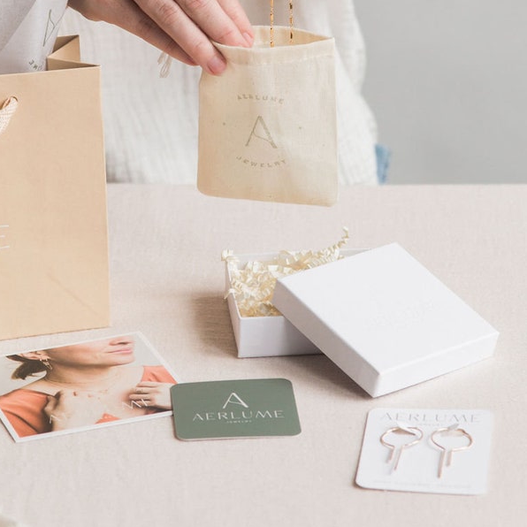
[request] I want to know how far the printed photo card @ x=76, y=385 is from the camera.
A) 163.9 centimetres
B) 37.3 centimetres
C) 78.2 centimetres
[reply] C) 78.2 centimetres
[request] Say how far pixel x=348, y=273 is from the earring display card @ x=426, y=450.
A) 21.1 centimetres
B) 6.6 centimetres
C) 37.9 centimetres
D) 11.8 centimetres
[reply] D) 11.8 centimetres
[request] Estimate the distance that separates the white jewelry box @ x=385, y=318 and the printed photo card @ x=76, y=385.
A) 16.1 centimetres
B) 32.8 centimetres
C) 7.9 centimetres
D) 66.5 centimetres
[reply] A) 16.1 centimetres
[request] How far from the camera would you say the white jewelry box @ x=385, y=318 is?
A) 78.0 centimetres
B) 142.1 centimetres
[reply] A) 78.0 centimetres
[request] What distance is the earring display card @ x=426, y=450 from the camera at?
A) 43.8 centimetres
B) 72.3 centimetres
[reply] B) 72.3 centimetres
[request] Let me know the depth of pixel x=525, y=297.
A) 22.9 centimetres
B) 85.0 centimetres
C) 44.1 centimetres
[reply] B) 85.0 centimetres
